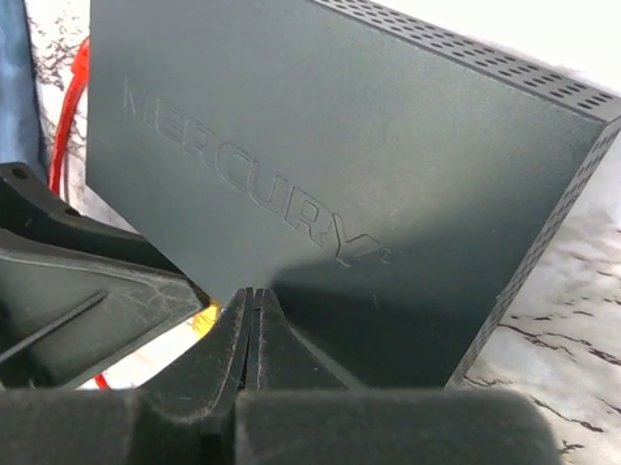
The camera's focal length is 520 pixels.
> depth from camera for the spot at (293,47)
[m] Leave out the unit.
0.119
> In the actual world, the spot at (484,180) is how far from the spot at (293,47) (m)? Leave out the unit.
0.053
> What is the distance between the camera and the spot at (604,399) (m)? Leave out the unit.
0.124
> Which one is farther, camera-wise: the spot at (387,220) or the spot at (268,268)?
spot at (268,268)
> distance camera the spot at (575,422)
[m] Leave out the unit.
0.130
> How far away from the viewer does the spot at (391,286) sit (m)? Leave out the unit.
0.121
